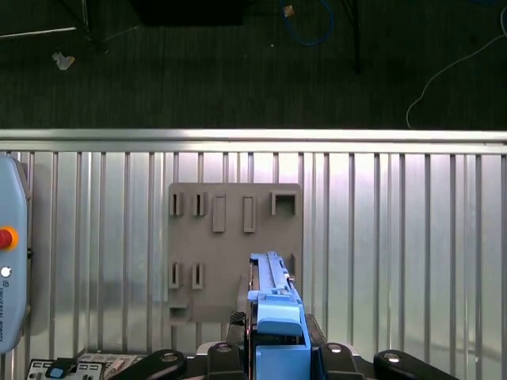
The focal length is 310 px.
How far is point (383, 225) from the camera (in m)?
0.492
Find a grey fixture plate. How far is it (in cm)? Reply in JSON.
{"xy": [234, 246], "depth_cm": 48.4}
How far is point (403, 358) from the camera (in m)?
0.103
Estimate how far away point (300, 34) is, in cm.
133.1
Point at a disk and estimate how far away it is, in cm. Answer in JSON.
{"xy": [272, 308], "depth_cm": 12.3}
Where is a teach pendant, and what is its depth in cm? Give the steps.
Position in the image: (7, 253)
Endpoints: (13, 159), (13, 347)
Size in the image = 347 − 159 = 188 px
Actual size ≈ 28.0 cm
Distance from the camera = focal length × actual size / size in the image = 310 × 28.0 / 188 = 46.2 cm
